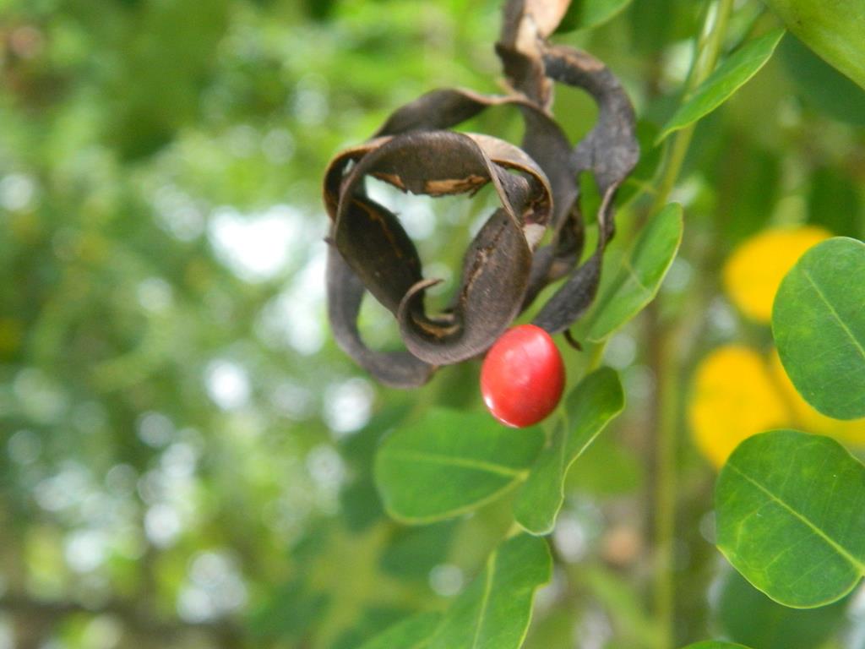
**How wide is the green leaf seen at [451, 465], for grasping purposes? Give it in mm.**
10

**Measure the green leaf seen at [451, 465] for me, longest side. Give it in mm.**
16

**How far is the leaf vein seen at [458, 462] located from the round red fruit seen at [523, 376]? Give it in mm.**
25

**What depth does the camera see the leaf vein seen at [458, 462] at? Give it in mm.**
135

